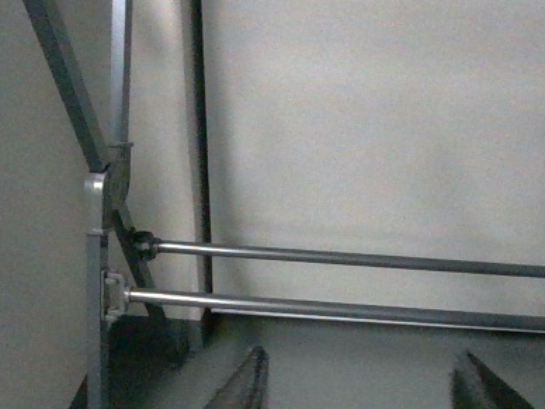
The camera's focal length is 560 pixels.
**need distance the surface at (195, 191) to the surface at (124, 191)
A rough figure will do.**
37 cm

**Is the surface at (124, 191) at a shallower depth than the surface at (198, 83)?**
yes

**Could you estimate how far the surface at (104, 165) is from the camera? A rough figure will do.**
92 cm

**50 cm — is the surface at (124, 186) closer than that to the camera?**
no

**How far does the surface at (124, 186) sit from the surface at (211, 283)? A rough figure will do.**
58 cm

